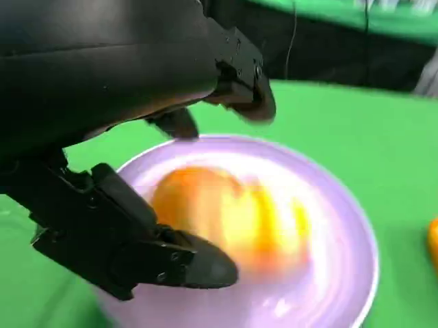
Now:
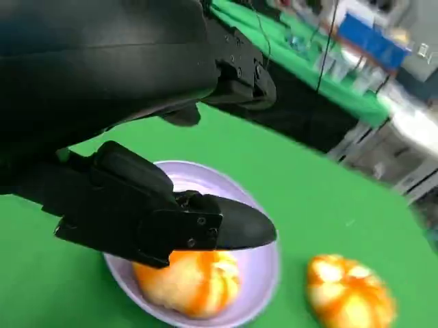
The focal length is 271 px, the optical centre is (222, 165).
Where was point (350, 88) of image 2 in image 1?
[410, 10]
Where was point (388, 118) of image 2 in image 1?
out of view
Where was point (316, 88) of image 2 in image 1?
[365, 27]
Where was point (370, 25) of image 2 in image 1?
out of view
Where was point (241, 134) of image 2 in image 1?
[279, 95]
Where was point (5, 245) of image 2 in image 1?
out of view
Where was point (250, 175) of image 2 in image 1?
[302, 136]
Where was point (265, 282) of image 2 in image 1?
[356, 272]
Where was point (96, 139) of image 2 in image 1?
[99, 136]
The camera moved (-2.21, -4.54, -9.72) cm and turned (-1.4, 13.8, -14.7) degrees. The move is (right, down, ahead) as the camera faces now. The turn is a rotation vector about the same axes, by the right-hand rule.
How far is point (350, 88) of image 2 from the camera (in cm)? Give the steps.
In image 1: (410, 10)
Lens distortion: small
Without the rotation = (410, 10) rotated by (1.4, -13.8, 14.7) degrees = (356, 62)
Parallax in y = 62 − 88 = -26 px
Pixels from centre = 62 − 165 = -103 px
Depth = (focal length × move down − pixels from centre × move ahead) ÷ parallax = (271 × (-4.54) − (-103) × (-9.72)) ÷ (-26) = (-1230.34 − 1001.16) ÷ (-26) = -2231.5 ÷ (-26) = 85.8 cm
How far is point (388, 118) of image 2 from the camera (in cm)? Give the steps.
In image 1: out of view, so can't triangulate
Depth by eye ≈ 87.1 cm
